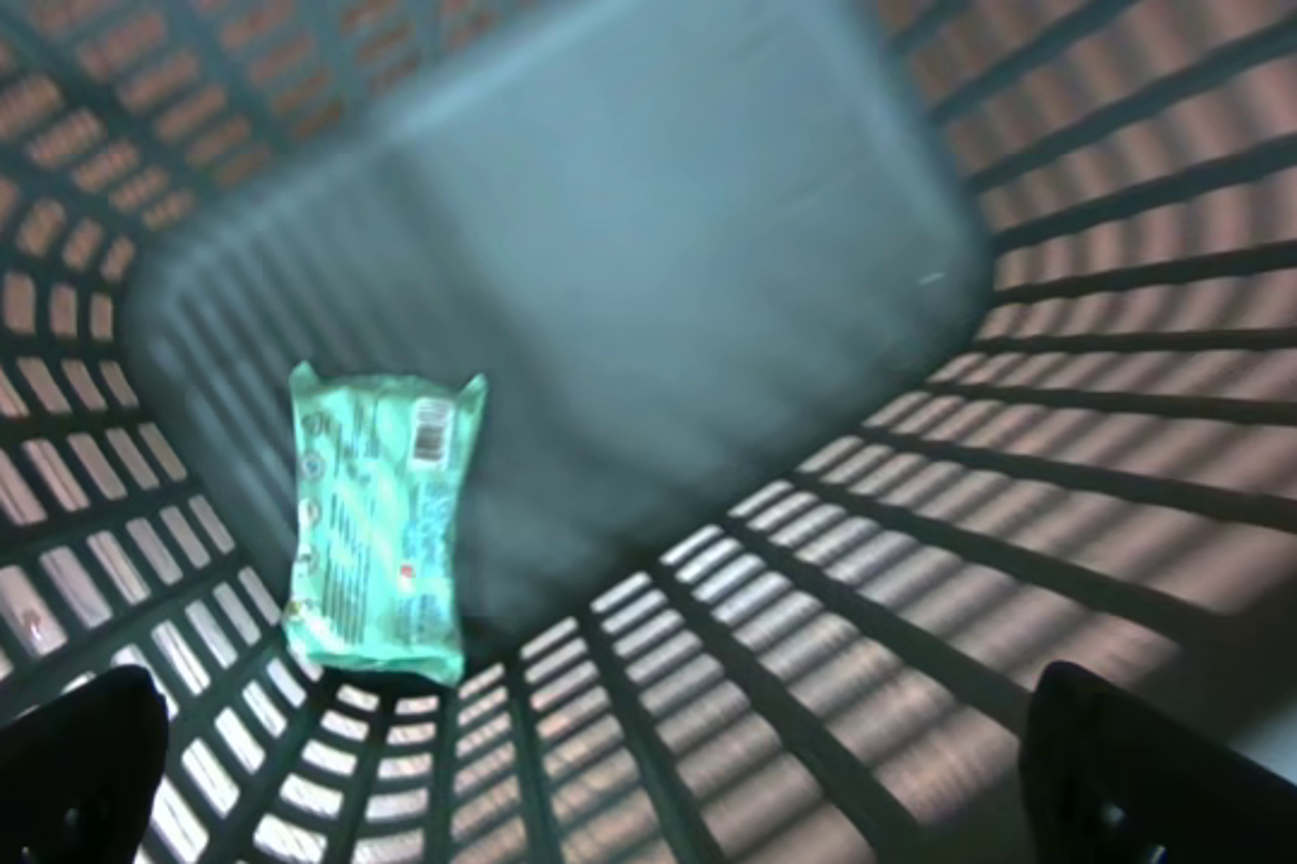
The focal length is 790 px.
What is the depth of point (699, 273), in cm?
35.9
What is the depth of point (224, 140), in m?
0.29
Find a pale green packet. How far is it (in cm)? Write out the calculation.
Pixel: (386, 429)
Edge pixels: (368, 669), (388, 376)
Size in pixels = √((388 − 368)² + (669 − 376)²) = 294 px
Real size ≈ 12.2 cm
Distance = focal length × real size ÷ size in pixels = 790 × 12.2 ÷ 294 = 32.8 cm
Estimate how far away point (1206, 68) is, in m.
0.24
